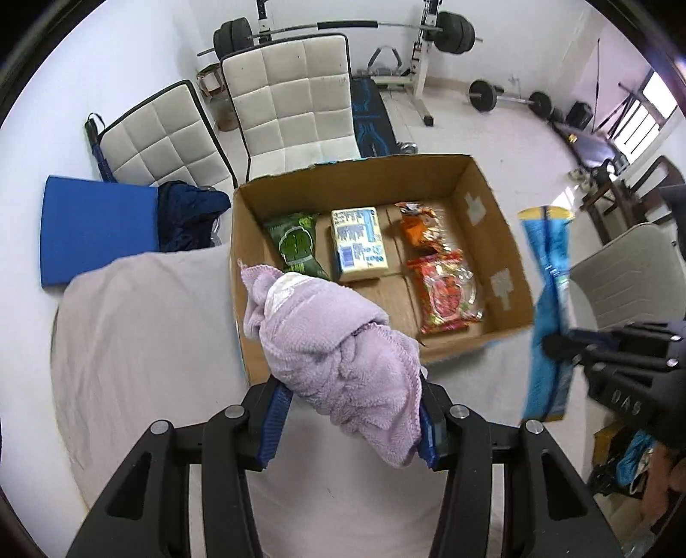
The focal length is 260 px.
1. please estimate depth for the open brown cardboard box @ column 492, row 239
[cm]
I'd say 31.6 centimeters.
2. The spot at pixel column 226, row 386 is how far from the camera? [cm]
It's roughly 32.7 centimeters from the lens.
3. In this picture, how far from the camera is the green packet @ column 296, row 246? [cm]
Around 33.9 centimeters.
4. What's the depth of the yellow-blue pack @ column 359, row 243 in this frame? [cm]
It's about 33.7 centimeters away.
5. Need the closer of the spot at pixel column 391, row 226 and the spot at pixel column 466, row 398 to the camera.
The spot at pixel column 466, row 398, it seems.
